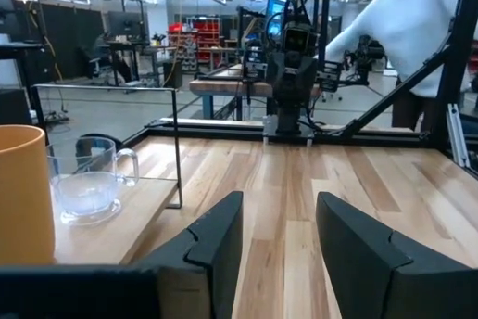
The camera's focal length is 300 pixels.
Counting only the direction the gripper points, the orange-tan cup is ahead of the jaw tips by 9 centimeters.
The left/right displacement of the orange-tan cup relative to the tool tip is 19 centimeters to the left.
